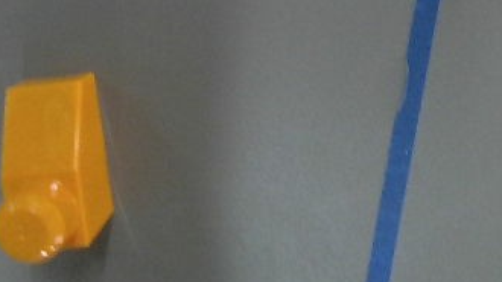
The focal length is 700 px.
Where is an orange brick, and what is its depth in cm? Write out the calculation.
Position in the image: (52, 183)
Endpoints: (37, 81), (59, 254)
Size in pixels = sqrt((59 - 37)**2 + (254 - 81)**2) = 174 px
Physical size ~ 6.7 cm
Depth = focal length * physical size / size in pixels = 700 * 6.7 / 174 = 27.0 cm
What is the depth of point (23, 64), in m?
0.300
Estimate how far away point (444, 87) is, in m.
0.294
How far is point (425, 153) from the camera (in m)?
0.298
